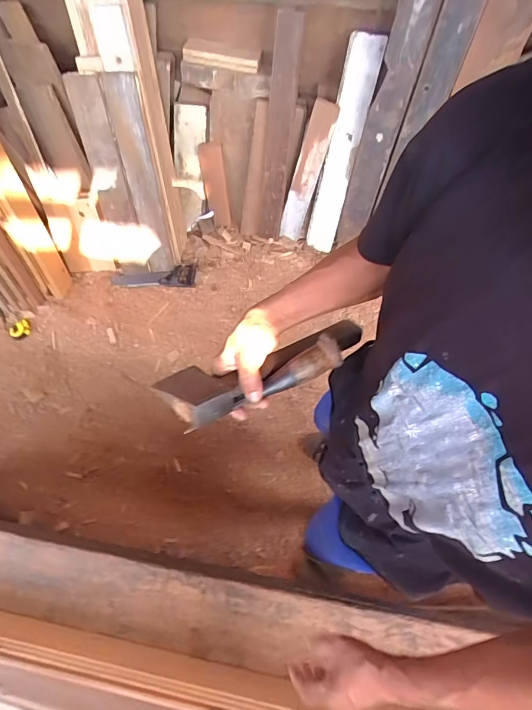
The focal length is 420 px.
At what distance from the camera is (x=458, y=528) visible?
1.070ft

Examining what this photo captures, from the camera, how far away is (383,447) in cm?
43.4

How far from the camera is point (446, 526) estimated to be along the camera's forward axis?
34.4cm

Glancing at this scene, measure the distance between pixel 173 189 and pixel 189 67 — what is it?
38.3 cm

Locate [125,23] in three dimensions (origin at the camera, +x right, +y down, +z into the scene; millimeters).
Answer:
(-421, -988, 1261)

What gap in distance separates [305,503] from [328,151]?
3.836ft

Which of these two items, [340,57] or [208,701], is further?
[340,57]

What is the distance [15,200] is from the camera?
134.5 cm

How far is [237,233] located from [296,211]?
254 millimetres

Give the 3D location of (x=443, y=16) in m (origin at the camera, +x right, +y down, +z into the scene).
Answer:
(0.433, -0.826, 1.030)

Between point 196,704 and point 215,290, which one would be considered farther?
point 215,290

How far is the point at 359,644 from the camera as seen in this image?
1.784ft

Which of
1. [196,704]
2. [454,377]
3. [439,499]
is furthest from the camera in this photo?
[196,704]

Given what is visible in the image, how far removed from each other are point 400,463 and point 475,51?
1.173 m

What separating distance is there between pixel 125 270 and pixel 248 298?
0.514m

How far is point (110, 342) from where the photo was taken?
153.3 cm

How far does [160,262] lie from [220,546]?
3.303 feet

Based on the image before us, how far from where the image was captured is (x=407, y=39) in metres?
1.118

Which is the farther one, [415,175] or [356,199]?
[356,199]

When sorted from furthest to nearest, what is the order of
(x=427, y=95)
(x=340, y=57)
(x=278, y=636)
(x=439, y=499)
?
1. (x=340, y=57)
2. (x=427, y=95)
3. (x=278, y=636)
4. (x=439, y=499)

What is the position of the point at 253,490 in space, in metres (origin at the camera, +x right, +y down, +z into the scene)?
(-0.041, 0.440, 1.378)

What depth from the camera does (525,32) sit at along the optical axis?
1.034m

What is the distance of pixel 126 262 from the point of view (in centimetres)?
165.0
